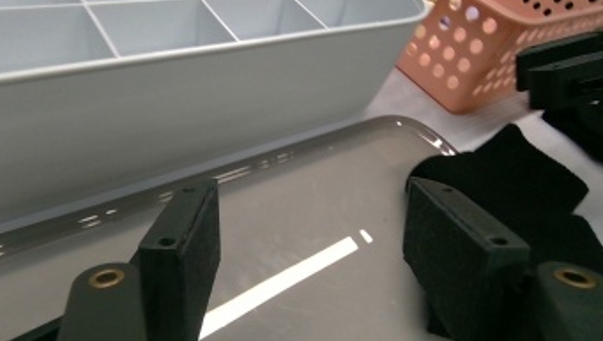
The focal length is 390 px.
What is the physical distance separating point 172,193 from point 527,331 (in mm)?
160

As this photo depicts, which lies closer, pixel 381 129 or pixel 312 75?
pixel 312 75

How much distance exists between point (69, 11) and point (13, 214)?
0.099 meters

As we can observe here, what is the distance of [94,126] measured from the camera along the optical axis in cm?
14.2

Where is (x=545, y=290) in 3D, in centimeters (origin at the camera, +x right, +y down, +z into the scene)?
(3.9, 1.9, 6.3)

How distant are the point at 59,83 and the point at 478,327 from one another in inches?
5.31

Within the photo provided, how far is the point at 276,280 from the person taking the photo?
17.6 centimetres

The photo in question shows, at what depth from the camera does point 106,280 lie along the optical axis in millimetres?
61

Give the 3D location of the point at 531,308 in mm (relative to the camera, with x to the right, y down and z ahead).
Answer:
(39, 24, 67)

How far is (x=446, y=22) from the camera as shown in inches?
11.58

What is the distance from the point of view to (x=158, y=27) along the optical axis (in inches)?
8.35

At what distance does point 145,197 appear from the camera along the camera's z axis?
182mm

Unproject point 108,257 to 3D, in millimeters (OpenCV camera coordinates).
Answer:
(-84, 38, 159)

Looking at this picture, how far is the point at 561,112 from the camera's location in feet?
1.118

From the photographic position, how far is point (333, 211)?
21.3 centimetres

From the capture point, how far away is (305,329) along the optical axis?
164 mm

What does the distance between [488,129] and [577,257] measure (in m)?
0.119

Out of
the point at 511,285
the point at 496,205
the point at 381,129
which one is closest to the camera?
the point at 511,285

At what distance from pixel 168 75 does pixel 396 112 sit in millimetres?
195

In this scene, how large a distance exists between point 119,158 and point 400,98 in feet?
0.727

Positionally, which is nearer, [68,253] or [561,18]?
[68,253]

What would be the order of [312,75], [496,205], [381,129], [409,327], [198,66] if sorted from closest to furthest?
1. [198,66]
2. [409,327]
3. [312,75]
4. [496,205]
5. [381,129]

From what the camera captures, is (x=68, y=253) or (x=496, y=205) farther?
(x=496, y=205)
